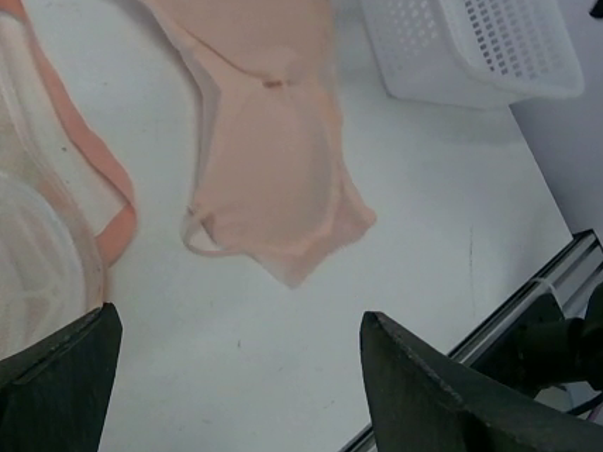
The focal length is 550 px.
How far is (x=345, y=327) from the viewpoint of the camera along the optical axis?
461 millimetres

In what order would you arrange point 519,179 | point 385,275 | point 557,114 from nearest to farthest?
point 385,275
point 519,179
point 557,114

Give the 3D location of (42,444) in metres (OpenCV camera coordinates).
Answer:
(-0.047, 0.040, 0.094)

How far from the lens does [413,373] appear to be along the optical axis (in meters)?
0.099

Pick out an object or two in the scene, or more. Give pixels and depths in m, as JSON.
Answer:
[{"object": "white perforated plastic basket", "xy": [474, 26], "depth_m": 0.749}]

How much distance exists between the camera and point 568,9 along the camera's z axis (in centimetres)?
73.6

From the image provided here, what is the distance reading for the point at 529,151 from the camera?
2.501ft

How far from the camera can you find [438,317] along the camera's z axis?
540mm

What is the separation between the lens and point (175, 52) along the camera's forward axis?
1.443 feet

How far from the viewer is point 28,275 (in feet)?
1.010

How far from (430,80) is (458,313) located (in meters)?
0.230

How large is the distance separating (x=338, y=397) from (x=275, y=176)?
18.7 centimetres

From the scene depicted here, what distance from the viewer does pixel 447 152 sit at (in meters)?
0.636

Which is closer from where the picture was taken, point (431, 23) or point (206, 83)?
point (206, 83)

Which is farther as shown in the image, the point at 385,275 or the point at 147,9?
the point at 385,275

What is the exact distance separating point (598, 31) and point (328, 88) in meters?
0.403

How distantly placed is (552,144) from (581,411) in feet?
1.207

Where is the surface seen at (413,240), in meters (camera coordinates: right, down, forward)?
(0.109, 0.014, 0.551)
